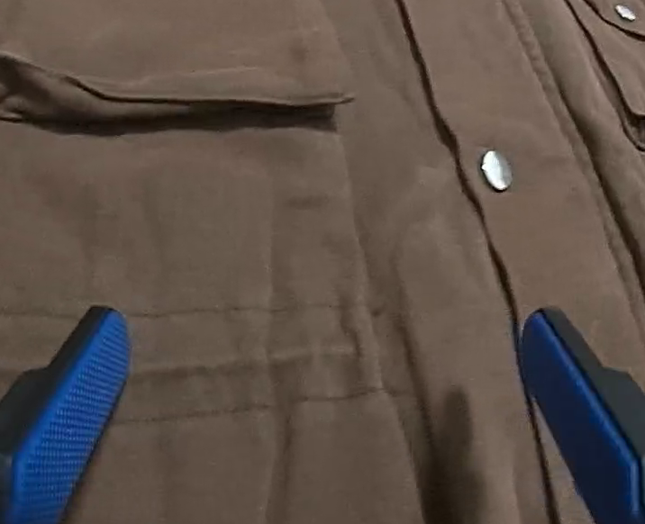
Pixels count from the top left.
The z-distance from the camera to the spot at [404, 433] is 5.3 inches.
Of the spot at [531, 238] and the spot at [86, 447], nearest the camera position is the spot at [86, 447].
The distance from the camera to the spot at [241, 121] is 6.1 inches.
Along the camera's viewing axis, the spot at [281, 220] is 5.8 inches out.
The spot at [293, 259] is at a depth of 5.7 inches.
